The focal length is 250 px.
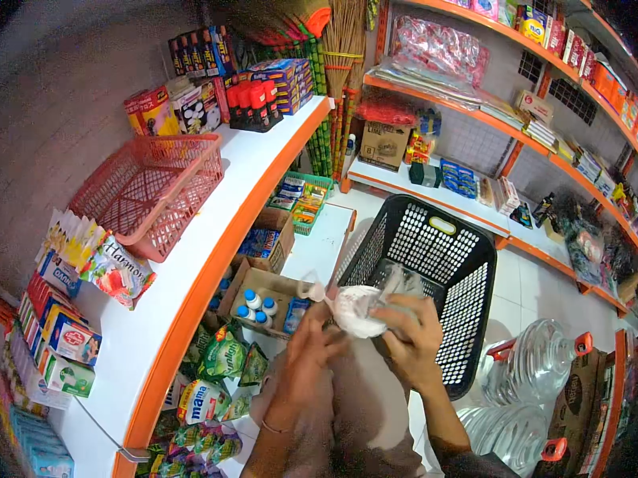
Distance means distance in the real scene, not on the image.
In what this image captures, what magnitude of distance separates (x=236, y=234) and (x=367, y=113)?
0.889m

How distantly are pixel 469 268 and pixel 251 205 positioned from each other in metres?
0.812

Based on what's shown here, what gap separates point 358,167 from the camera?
3.739ft

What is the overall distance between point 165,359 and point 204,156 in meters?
0.282

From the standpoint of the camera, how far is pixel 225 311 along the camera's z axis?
59.2cm

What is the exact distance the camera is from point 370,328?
0.919 ft

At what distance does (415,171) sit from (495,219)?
49.9cm

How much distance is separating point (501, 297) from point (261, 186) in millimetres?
1211

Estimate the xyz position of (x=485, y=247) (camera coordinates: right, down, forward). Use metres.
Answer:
(0.574, 0.027, 0.699)

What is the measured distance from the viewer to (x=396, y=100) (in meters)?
1.043

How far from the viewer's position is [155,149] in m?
0.398

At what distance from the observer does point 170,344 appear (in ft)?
0.778

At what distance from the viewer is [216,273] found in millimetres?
312

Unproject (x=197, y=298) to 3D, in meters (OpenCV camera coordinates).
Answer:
(-0.156, 0.077, 0.281)

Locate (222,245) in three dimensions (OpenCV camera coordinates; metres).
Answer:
(-0.133, 0.009, 0.317)

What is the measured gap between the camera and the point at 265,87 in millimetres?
453

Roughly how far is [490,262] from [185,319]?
845mm

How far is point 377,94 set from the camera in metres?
1.088
